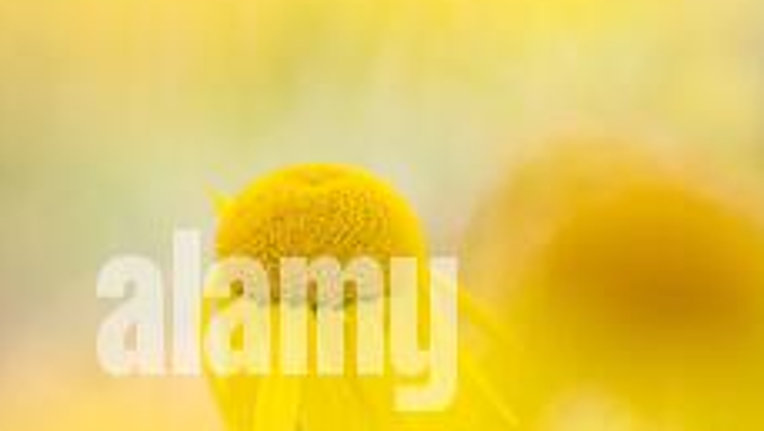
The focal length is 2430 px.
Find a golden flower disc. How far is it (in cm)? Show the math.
Location: (318, 218)
Endpoints: (218, 225), (418, 222)
Size in the image = √((418 − 218)² + (225 − 222)²) = 200 px
Physical size ≈ 1.4 cm
Distance from the camera = focal length × physical size ÷ size in the image = 2430 × 1.4 ÷ 200 = 17.0 cm
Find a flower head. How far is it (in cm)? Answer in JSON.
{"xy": [315, 309], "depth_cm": 16.5}
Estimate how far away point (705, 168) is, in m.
0.172
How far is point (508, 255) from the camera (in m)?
0.171
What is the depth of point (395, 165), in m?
0.171
